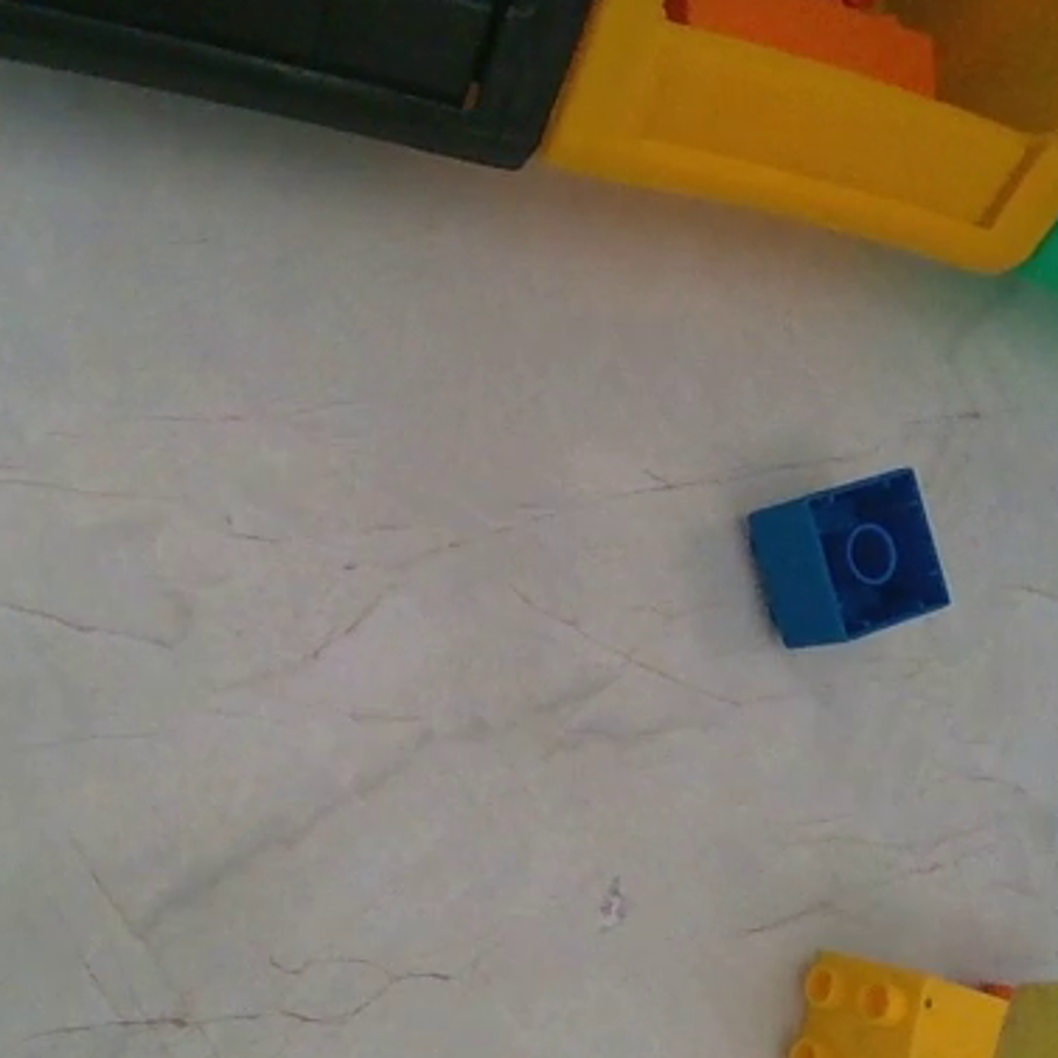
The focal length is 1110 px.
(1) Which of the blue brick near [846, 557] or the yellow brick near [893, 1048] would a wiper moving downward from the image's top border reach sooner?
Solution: the blue brick
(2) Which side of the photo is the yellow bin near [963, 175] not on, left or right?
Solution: left
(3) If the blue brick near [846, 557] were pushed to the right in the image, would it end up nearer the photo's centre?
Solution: no
